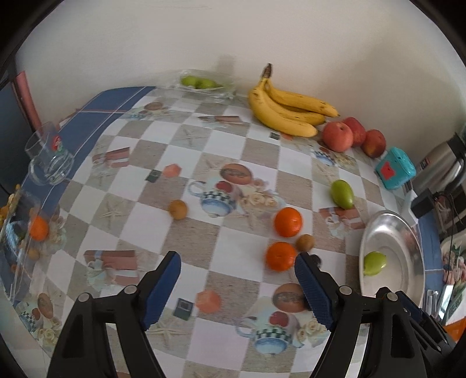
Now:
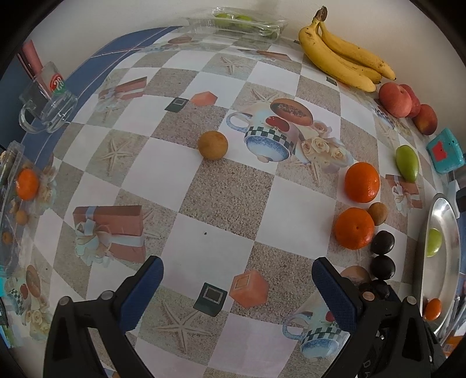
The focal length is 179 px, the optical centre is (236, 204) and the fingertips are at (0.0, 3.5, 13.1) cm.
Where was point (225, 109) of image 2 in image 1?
[187, 179]
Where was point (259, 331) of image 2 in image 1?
[219, 331]
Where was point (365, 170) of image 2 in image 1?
[287, 214]
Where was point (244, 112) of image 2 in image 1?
[200, 180]
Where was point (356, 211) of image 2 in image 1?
[278, 244]
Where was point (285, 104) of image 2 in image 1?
[231, 169]
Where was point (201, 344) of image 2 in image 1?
[180, 341]
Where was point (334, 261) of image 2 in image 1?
[270, 281]
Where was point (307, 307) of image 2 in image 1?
[251, 313]
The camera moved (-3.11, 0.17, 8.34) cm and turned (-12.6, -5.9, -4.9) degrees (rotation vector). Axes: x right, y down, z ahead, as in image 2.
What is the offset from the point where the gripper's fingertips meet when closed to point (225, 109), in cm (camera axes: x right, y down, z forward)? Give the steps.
Same point in image 1: (187, 179)
Lens distortion: too large to triangulate
Estimated depth: about 17.9 cm
Right of the camera: about -1.2 cm
Down from the camera: about -10.7 cm
From the fingertips = (right, down, depth) - fingertips = (-1.2, -10.7, 17.9) - (0.0, 3.5, 13.1) = (-1.2, -14.2, 4.8) cm
If I closed now, would that point be between the fingertips? no
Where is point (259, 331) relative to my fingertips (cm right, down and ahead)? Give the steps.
Same point in image 1: (219, 331)
Lens distortion: too large to triangulate
Estimated depth: about 12.0 cm
Right of the camera: about 2.0 cm
Down from the camera: about 10.5 cm
From the fingertips = (right, down, depth) - fingertips = (2.0, 10.5, 12.0) - (0.0, 3.5, 13.1) = (2.0, 7.0, -1.1) cm
If I closed now, would that point be between the fingertips? no
